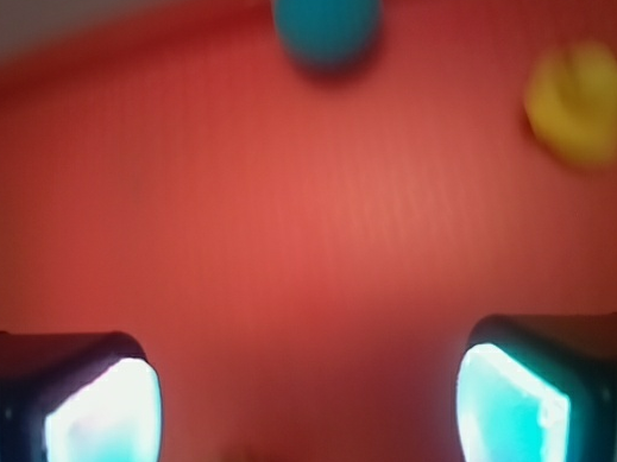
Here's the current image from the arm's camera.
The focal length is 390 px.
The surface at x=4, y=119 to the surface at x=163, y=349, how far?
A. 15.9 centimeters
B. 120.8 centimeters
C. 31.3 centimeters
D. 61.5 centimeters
A. 15.9 centimeters
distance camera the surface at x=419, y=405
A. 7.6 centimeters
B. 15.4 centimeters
B. 15.4 centimeters
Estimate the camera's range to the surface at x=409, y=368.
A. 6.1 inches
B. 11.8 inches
A. 6.1 inches
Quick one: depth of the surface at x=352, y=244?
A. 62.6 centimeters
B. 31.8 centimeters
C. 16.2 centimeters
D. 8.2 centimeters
C. 16.2 centimeters
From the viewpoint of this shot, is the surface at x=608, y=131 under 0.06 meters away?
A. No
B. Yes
A. No
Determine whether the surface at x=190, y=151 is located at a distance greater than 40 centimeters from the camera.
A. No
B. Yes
A. No
